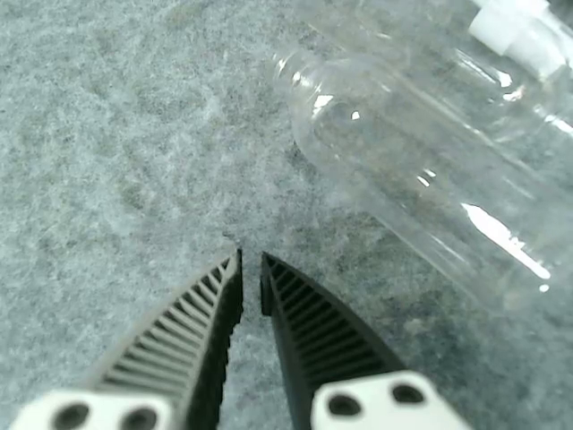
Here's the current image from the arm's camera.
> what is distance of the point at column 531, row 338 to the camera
131 millimeters
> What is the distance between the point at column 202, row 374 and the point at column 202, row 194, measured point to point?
81 millimeters
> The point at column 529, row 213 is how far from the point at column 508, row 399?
61 millimeters
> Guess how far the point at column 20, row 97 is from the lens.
176 millimeters
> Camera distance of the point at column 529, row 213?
138 millimeters
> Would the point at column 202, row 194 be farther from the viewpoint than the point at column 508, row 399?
Yes
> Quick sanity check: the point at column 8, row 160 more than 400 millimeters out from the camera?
No
